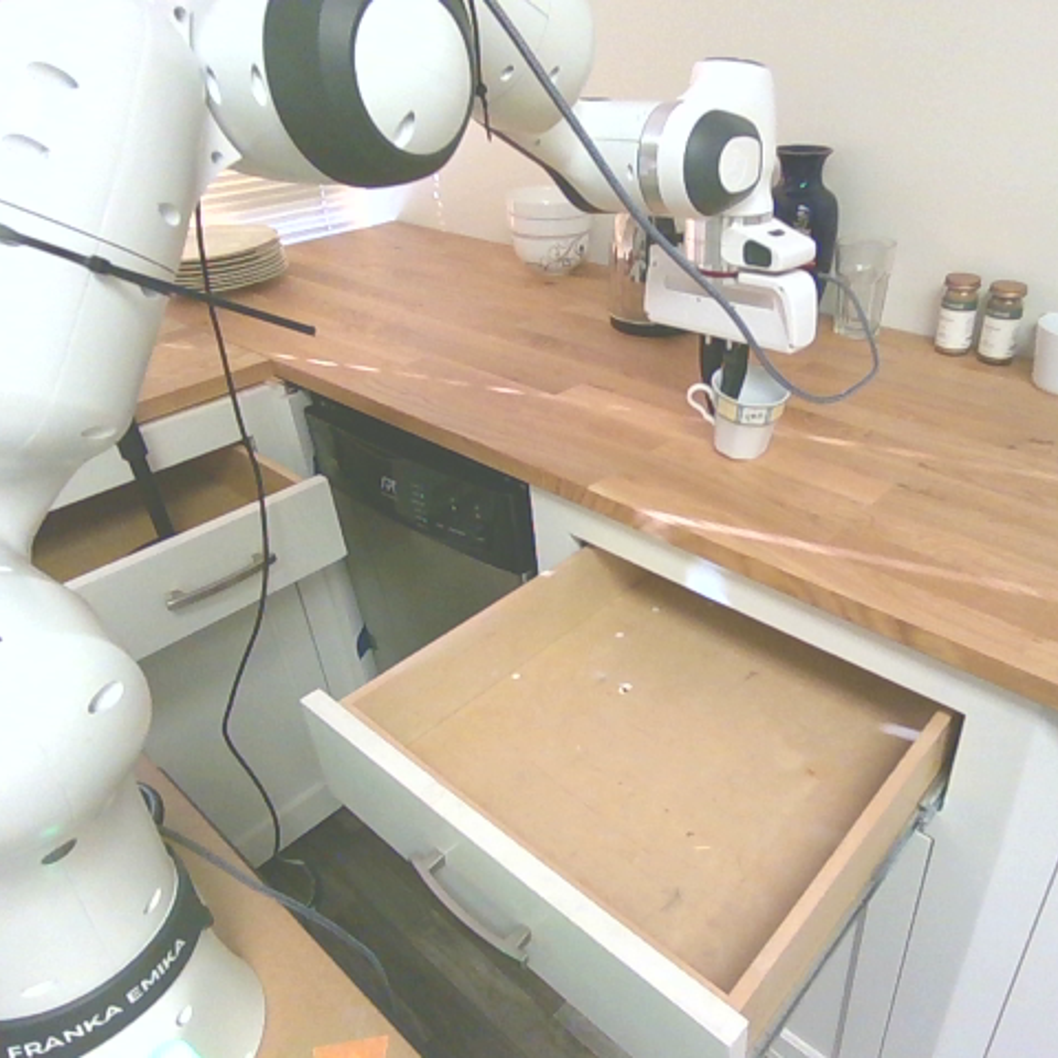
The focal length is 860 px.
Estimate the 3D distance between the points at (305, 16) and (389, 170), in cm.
6.7
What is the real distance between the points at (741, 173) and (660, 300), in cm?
20.6
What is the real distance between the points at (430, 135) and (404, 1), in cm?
5.4
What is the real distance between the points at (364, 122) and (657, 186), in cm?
39.5
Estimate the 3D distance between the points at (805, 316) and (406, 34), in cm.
52.2
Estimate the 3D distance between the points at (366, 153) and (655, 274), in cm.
55.7
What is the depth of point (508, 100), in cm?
53.6
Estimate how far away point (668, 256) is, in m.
0.900
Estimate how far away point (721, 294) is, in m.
0.873
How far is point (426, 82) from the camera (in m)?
0.385
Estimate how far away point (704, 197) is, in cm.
72.9
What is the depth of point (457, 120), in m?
0.411
